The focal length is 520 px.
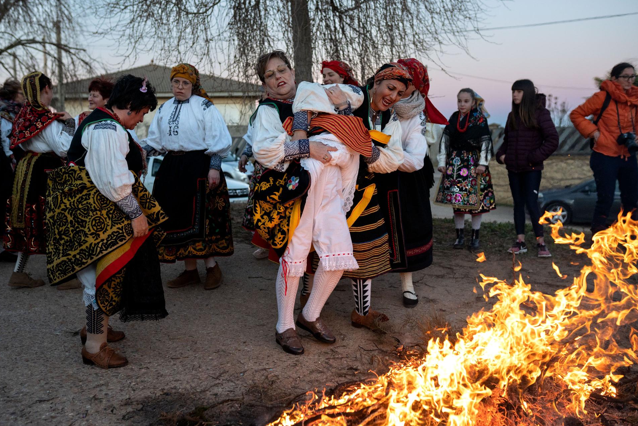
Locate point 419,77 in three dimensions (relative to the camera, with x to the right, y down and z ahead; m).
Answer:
(0.72, -0.97, 3.74)

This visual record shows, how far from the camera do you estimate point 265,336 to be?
3613 millimetres

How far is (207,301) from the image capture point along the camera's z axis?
445cm

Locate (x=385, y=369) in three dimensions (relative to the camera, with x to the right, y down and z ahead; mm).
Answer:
(390, 913, 3066)

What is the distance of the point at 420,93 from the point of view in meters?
3.87

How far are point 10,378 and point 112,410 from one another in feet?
2.62

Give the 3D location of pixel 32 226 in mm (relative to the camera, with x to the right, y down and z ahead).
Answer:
(-2652, 126, 4798)

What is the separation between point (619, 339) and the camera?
3.59 m

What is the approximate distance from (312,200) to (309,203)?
3cm

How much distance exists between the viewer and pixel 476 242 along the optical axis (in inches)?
250

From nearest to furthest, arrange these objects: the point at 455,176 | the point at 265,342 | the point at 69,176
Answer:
the point at 69,176
the point at 265,342
the point at 455,176

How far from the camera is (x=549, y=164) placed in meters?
13.0

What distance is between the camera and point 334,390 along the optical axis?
2.78 metres

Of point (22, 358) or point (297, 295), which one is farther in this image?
point (297, 295)

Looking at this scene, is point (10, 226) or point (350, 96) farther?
point (10, 226)

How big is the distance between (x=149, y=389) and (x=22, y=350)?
3.69ft

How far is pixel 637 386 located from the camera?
8.86ft

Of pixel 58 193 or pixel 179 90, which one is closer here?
pixel 58 193

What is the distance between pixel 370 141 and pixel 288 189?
639 mm

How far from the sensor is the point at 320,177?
3.15m

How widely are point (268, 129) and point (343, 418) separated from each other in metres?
1.68

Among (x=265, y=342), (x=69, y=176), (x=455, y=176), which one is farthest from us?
(x=455, y=176)

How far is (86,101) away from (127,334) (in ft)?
44.3
